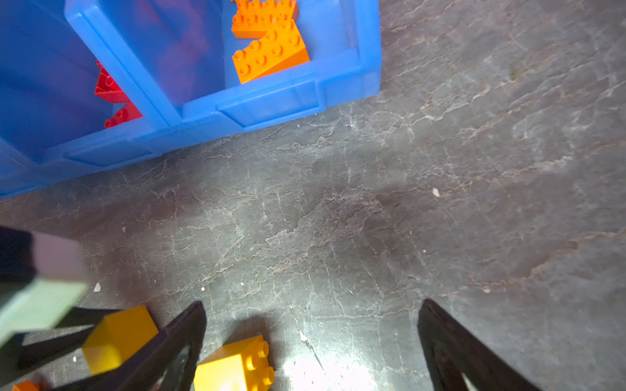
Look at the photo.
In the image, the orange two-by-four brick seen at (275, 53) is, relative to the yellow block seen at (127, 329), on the right.
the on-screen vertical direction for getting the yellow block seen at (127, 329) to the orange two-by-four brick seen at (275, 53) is up
